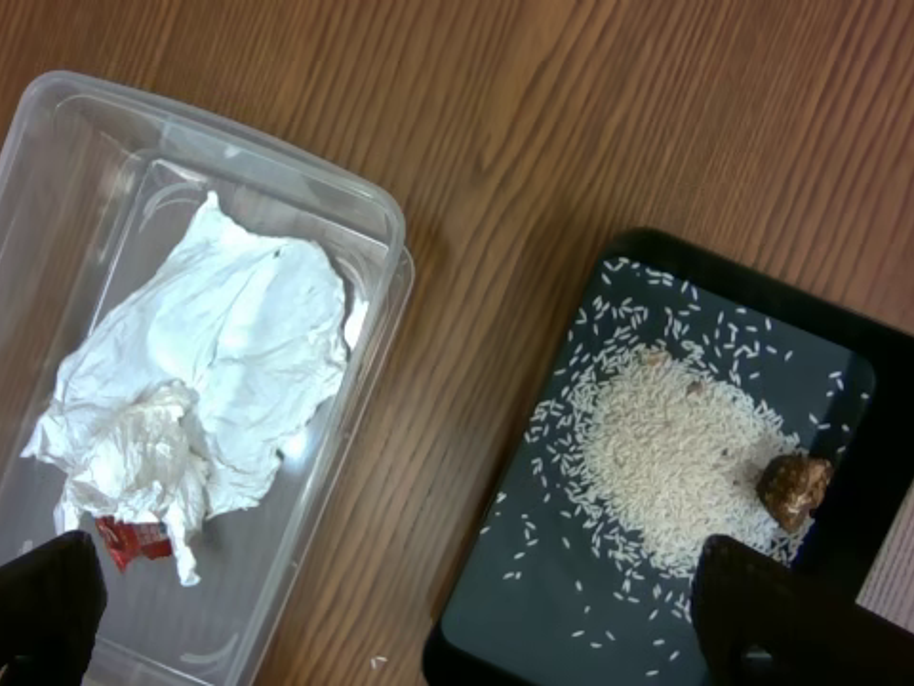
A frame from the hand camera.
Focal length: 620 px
The left/right gap between the gripper fingers and the black tray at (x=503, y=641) measures 2.5 in right.
The black tray lies at roughly 14.3 in from the camera.
